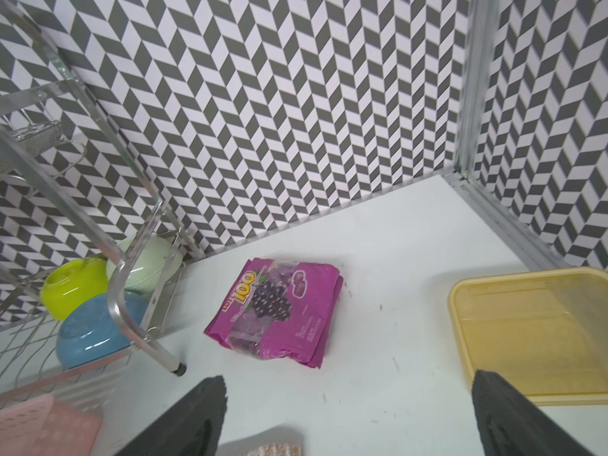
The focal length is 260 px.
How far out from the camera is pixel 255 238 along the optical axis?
1.896ft

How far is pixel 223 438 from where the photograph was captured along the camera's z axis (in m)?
0.308

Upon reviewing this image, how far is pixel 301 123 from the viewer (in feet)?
1.535

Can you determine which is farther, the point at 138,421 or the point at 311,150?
the point at 311,150

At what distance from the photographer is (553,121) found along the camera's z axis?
1.088 ft

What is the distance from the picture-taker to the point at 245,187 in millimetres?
522

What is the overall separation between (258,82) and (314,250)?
0.282m

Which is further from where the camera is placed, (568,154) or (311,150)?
(311,150)

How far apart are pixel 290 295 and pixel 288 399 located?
0.389 feet

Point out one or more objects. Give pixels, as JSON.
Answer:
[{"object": "cloth", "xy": [279, 450]}]

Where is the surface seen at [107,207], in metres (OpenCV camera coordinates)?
(-0.370, -0.035, 0.521)

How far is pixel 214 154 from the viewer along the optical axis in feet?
1.577

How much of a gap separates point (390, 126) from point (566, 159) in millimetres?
273

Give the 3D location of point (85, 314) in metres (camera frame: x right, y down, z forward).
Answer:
(-0.301, 0.113, 0.379)

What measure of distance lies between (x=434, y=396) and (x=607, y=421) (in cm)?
15.3

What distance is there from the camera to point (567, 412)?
22.4 centimetres

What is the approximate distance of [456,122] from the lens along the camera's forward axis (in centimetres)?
50.6

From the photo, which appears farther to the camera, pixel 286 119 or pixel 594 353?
pixel 286 119
